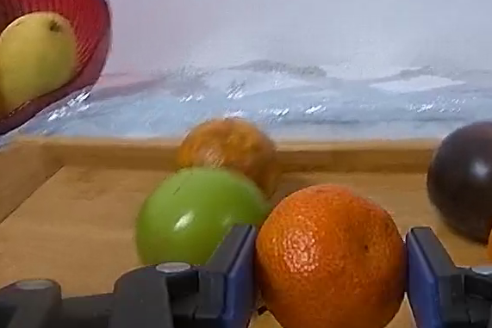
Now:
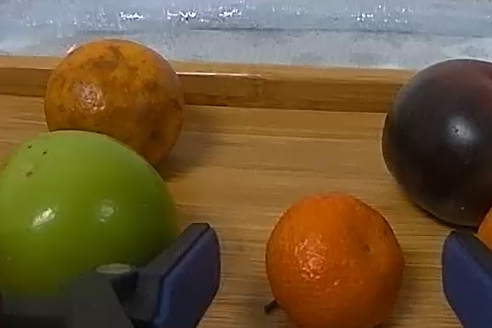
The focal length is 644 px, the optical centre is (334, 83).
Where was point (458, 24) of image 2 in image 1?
out of view
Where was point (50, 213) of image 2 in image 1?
[189, 216]
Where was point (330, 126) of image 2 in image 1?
[392, 183]
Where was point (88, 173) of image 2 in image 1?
[217, 190]
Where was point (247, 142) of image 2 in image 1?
hidden
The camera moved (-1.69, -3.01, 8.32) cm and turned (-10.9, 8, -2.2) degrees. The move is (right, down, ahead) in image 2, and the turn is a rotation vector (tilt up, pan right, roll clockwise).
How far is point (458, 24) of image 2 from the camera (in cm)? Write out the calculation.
Match in image 1: out of view, so can't triangulate
Estimated depth ≈ 40.0 cm
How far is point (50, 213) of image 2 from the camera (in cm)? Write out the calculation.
Match in image 1: (189, 216)
Lens distortion: too large to triangulate
Estimated depth ≈ 14.7 cm
